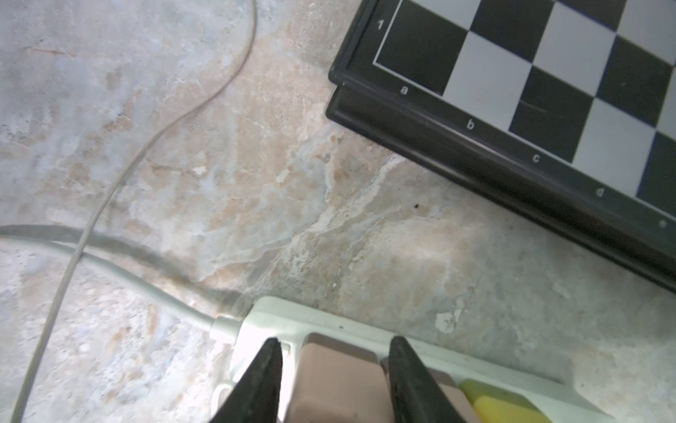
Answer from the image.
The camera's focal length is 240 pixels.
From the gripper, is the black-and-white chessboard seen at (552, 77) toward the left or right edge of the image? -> right
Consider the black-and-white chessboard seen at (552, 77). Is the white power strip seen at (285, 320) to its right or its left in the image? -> left
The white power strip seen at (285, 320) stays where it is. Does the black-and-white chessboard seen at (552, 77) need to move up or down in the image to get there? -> down
